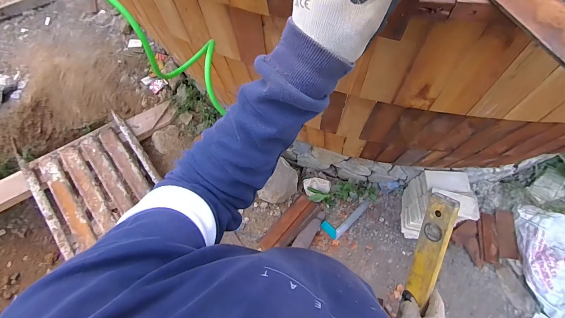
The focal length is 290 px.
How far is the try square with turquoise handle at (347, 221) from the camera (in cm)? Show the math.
Endpoints: (320, 227), (370, 202)
Actual span ≈ 29.8 cm
Apparent span = √((370 - 320)² + (227 - 202)²) = 56 px
Distance from the camera = focal length × actual span / apparent span = 290 × 29.8 / 56 = 154.3 cm
